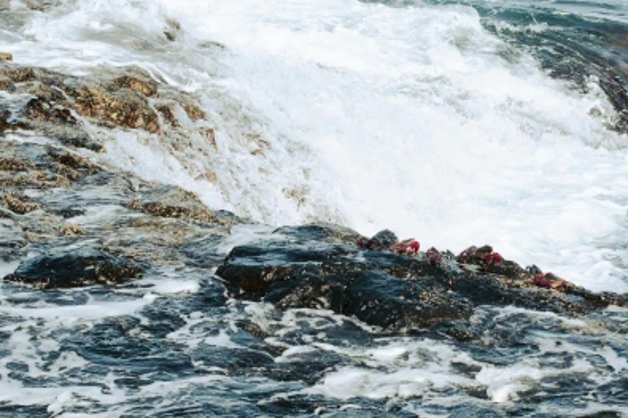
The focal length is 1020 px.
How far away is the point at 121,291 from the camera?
263 inches

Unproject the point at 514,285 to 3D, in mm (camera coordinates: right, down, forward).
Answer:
(1433, 547, 7217)

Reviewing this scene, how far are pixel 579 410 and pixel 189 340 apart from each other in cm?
227

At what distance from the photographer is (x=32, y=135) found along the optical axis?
9602 millimetres

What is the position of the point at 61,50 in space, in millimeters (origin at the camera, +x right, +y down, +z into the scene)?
(-2885, -1827, 12266)

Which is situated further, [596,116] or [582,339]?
[596,116]

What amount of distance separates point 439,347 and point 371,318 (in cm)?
52

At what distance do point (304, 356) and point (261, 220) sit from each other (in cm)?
423

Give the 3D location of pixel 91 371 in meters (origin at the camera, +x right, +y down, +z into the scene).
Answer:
(-1.18, 0.87, 5.61)

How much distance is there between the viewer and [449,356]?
6.02 m

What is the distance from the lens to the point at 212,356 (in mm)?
5870

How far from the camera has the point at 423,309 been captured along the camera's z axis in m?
6.46

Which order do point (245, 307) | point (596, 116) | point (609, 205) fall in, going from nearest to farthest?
1. point (245, 307)
2. point (609, 205)
3. point (596, 116)

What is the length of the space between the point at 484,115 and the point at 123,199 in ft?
20.6

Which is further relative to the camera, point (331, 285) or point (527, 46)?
point (527, 46)

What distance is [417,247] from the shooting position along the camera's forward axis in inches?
303

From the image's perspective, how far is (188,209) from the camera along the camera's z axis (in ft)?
27.8

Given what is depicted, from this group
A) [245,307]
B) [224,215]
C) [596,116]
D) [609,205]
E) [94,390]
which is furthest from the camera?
[596,116]

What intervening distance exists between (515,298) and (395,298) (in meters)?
0.98

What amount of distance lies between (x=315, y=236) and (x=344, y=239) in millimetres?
224

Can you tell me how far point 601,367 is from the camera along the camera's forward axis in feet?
19.4

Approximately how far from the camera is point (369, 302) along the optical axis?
21.4ft

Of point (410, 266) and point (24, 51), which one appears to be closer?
point (410, 266)
